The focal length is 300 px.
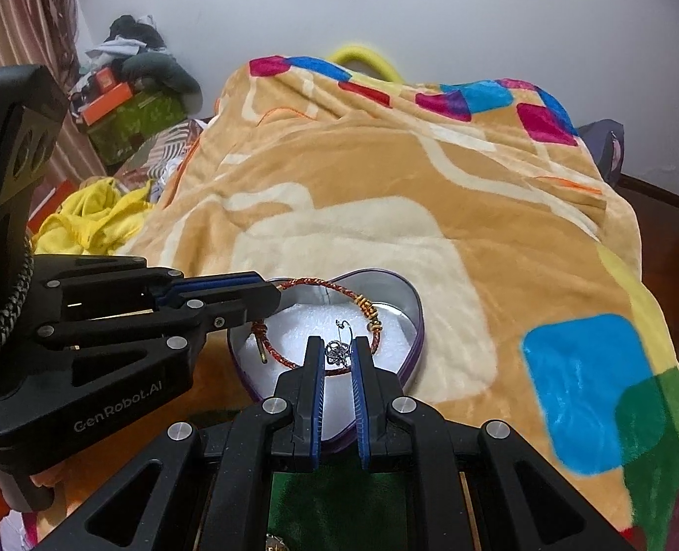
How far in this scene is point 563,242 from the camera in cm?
19.2

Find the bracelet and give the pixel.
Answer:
(318, 282)

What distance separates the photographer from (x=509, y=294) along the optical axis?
0.174 metres

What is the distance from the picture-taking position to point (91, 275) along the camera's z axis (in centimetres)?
10.4

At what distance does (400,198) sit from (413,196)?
0.036 feet

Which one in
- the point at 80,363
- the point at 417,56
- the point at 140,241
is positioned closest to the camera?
the point at 80,363

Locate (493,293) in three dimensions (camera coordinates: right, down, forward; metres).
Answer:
(0.098, 0.012, 0.177)

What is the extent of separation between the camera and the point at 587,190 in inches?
11.57

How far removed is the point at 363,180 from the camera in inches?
9.84

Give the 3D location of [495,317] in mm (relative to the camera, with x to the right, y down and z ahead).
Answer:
(95, 25, 167)

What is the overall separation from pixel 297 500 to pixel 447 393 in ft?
0.301

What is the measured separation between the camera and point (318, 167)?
0.267 metres

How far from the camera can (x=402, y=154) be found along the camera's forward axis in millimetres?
261

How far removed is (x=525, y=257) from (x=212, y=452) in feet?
0.705

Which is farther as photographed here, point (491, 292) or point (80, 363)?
point (491, 292)

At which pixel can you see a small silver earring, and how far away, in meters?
[337,351], 0.146 meters

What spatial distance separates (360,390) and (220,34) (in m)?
1.664

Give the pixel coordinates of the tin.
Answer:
[399, 286]

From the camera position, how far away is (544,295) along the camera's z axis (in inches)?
6.55

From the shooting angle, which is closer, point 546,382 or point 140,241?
point 546,382
